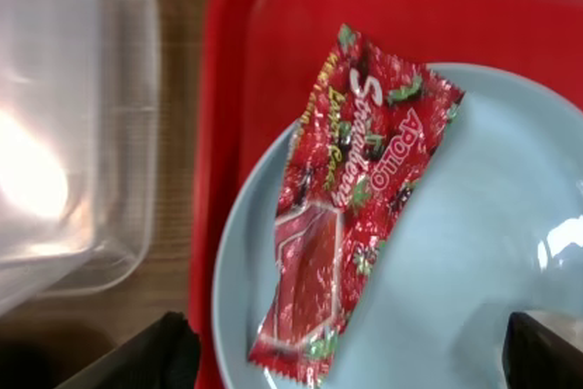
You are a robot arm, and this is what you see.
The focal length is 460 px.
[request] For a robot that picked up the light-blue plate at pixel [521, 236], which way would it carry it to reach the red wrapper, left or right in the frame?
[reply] left
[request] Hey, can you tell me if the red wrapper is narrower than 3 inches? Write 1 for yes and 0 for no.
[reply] 1
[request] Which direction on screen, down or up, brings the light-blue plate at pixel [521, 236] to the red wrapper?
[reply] up
